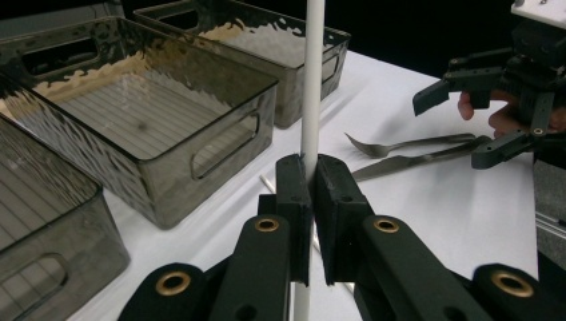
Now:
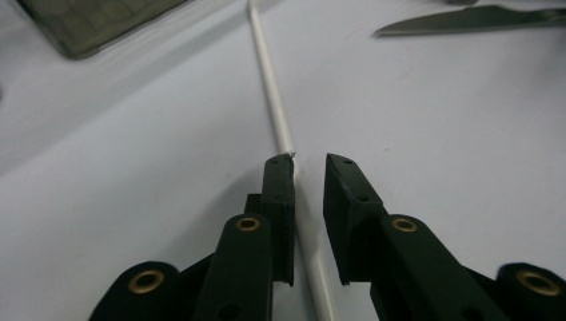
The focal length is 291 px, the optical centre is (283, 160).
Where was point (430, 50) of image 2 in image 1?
[369, 188]
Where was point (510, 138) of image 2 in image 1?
[425, 234]
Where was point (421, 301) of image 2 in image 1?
on the gripper
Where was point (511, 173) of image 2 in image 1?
hidden
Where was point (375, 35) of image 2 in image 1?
hidden
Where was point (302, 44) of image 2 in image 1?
hidden
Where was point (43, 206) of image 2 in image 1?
out of view
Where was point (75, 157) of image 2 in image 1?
hidden
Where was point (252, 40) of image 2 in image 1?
hidden
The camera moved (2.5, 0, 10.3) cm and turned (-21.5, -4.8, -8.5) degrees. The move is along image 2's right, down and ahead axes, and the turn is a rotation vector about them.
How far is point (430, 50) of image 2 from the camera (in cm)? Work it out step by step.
Match in image 1: (369, 188)
Lens distortion: small
Corrected for the turn = (369, 188) rotated by (21.5, 4.8, 8.5) degrees = (402, 91)
Disparity in y = 91 - 50 = 41 px
Pixels from centre = 91 - 160 = -69 px
Depth = (focal length * move down - pixels from centre * move ahead) / disparity = (291 * 0 - (-69) * 10.3) / 41 = (0 - (-710.7)) / 41 = 710.7 / 41 = 17.3 cm
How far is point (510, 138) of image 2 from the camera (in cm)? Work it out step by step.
Match in image 1: (425, 234)
Lens distortion: small
Corrected for the turn = (425, 234) rotated by (21.5, 4.8, 8.5) degrees = (446, 146)
Disparity in x = 446 - 510 = -64 px
Pixels from centre = 446 - 283 = 163 px
Depth = (focal length * move right - pixels from centre * move ahead) / disparity = (291 * 2.5 - 163 * 10.3) / (-64) = (727.5 - 1678.9) / (-64) = -951.4 / (-64) = 14.9 cm
